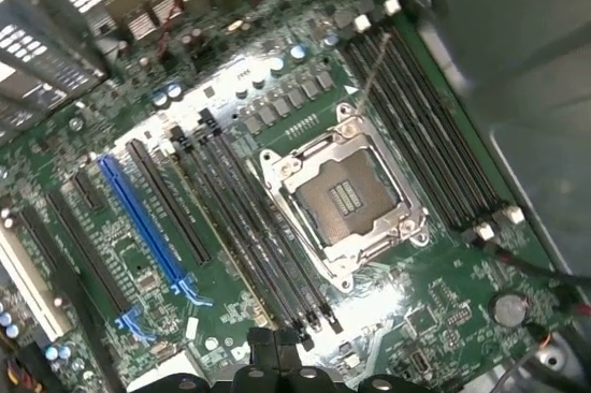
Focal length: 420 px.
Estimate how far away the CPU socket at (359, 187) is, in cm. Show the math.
True size ≈ 7.7 cm
Endpoints: (292, 229), (397, 164)
Size in pixels = √((397 − 292)² + (229 − 164)²) = 123 px
Depth = focal length × true size ÷ size in pixels = 420 × 7.7 ÷ 123 = 26.3 cm
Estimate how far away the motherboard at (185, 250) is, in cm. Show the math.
True size ≈ 32.0 cm
Endpoints: (21, 344), (454, 98)
Size in pixels = √((454 − 21)² + (344 − 98)²) = 498 px
Depth = focal length × true size ÷ size in pixels = 420 × 32.0 ÷ 498 = 27.0 cm
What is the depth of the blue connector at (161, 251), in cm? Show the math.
True size ≈ 10.9 cm
Endpoints: (99, 158), (198, 305)
Size in pixels = √((198 − 99)² + (305 − 158)²) = 177 px
Depth = focal length × true size ÷ size in pixels = 420 × 10.9 ÷ 177 = 25.9 cm
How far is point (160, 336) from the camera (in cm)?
27.2
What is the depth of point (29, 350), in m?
0.265
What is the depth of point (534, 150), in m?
0.229
